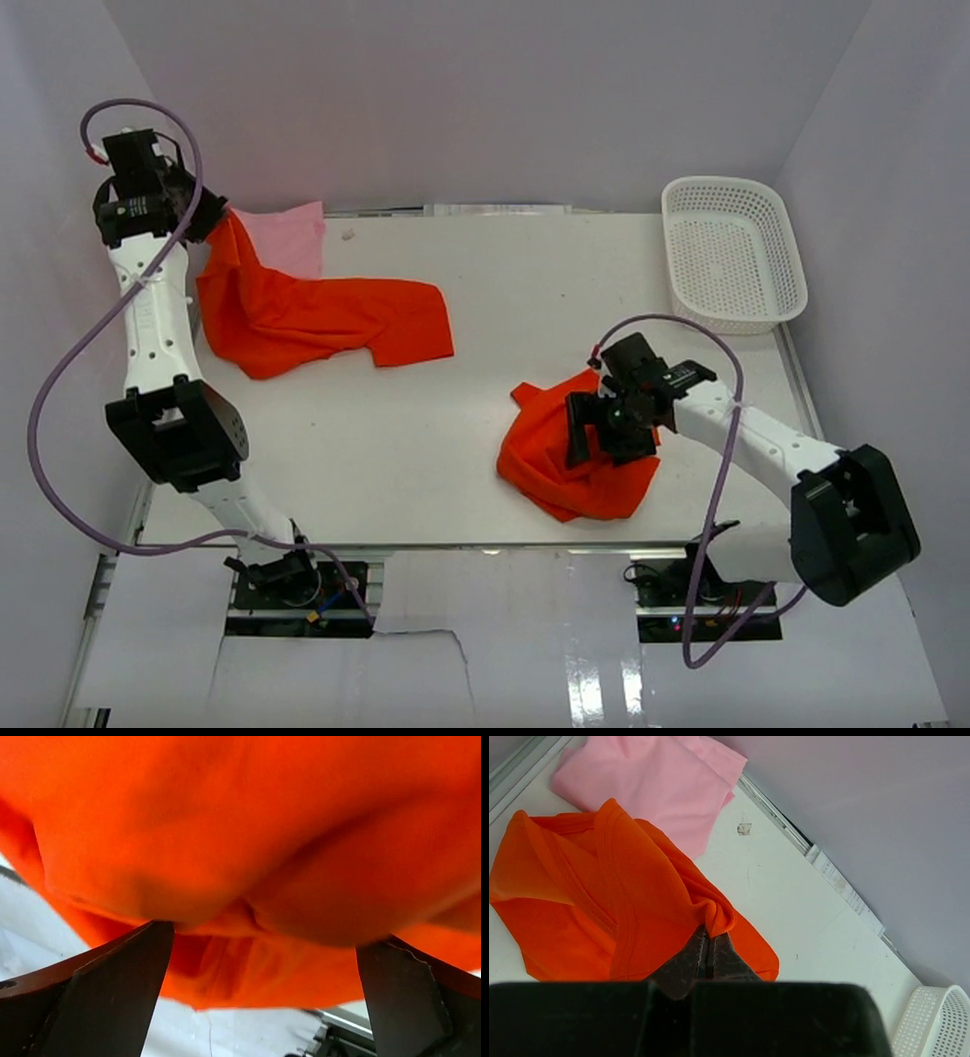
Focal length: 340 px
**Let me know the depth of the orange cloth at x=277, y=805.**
97 millimeters

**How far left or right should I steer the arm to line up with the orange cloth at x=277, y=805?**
Right: 6 millimeters

